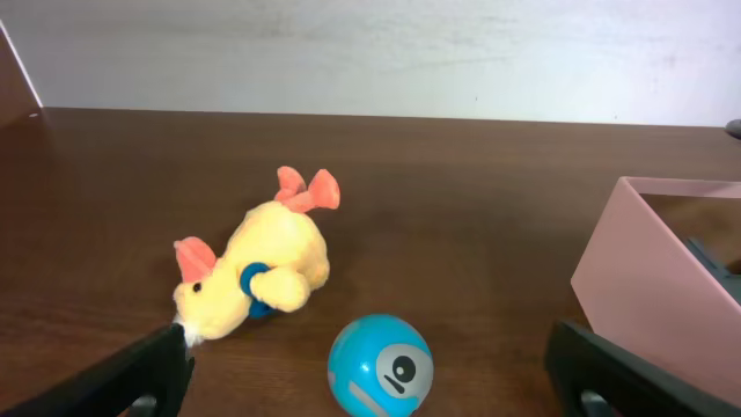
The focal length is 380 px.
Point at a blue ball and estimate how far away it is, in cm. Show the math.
Pixel: (379, 374)
Opposite edges: (328, 366), (432, 366)
Span in pixels = 432 - 328 = 104 px
Physical span: about 5.5 cm
Depth = focal length * physical span / span in pixels = 380 * 5.5 / 104 = 20.1 cm
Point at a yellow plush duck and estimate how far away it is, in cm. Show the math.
Pixel: (271, 268)
Opposite edges: (176, 318), (339, 203)
Span in pixels = sqrt((339 - 176)^2 + (318 - 203)^2) = 199 px
Physical span: about 13.3 cm
Depth = focal length * physical span / span in pixels = 380 * 13.3 / 199 = 25.4 cm
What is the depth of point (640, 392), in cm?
6.4
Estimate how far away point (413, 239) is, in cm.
35.4
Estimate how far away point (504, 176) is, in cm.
45.2
